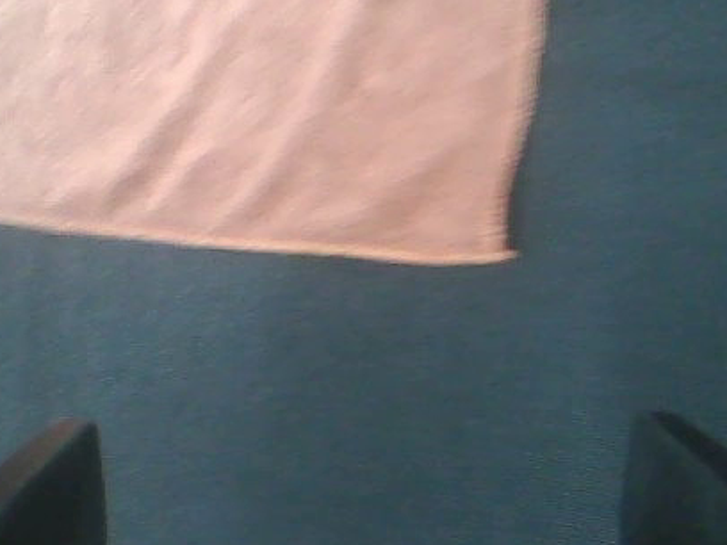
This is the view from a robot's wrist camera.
Distance of the spot at pixel [246, 113] from the lens?
[1] 0.345 m
[2] 0.573 m
=> [1] 0.345 m
If I'm looking through this camera, how far away is the spot at pixel [31, 478]?
[1] 0.023 m
[2] 0.048 m
[3] 0.098 m
[4] 0.011 m
=> [3] 0.098 m
what is distance of the spot at pixel [186, 348] to the camera
[1] 0.192 m
[2] 0.353 m
=> [2] 0.353 m
